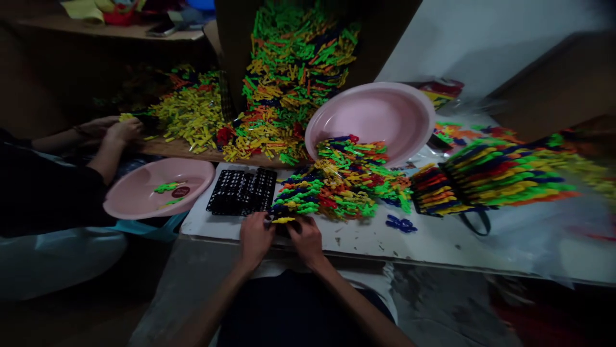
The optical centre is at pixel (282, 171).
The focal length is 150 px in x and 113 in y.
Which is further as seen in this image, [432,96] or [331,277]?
[432,96]

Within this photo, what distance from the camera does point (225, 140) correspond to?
0.601 metres

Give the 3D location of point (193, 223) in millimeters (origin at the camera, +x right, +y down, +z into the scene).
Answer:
(-249, 191, 423)

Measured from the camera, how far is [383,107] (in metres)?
0.480

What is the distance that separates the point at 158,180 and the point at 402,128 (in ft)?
3.183

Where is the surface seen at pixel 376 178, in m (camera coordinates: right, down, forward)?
(0.300, 0.026, 0.481)

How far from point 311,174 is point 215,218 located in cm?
33.7

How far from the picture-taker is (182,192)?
619 millimetres

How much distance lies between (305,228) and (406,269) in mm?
935

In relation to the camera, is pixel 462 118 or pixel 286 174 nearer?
pixel 286 174

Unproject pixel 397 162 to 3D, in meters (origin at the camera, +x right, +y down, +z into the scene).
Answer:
(0.379, -0.043, 0.499)

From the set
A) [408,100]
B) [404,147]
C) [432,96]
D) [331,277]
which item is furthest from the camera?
[432,96]

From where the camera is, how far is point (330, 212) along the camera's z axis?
44.9 centimetres

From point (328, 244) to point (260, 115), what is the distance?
67.9 centimetres

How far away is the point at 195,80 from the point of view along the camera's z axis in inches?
30.14

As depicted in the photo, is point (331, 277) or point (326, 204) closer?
point (331, 277)

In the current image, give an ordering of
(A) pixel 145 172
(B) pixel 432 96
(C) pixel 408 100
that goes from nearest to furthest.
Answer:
(C) pixel 408 100, (A) pixel 145 172, (B) pixel 432 96

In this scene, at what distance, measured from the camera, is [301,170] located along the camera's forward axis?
0.546 meters

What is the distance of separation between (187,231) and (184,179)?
1.038 ft

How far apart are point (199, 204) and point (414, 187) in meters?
0.703

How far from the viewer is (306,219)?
0.375 meters

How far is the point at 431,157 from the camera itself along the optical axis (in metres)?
0.635

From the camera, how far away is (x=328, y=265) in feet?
1.072
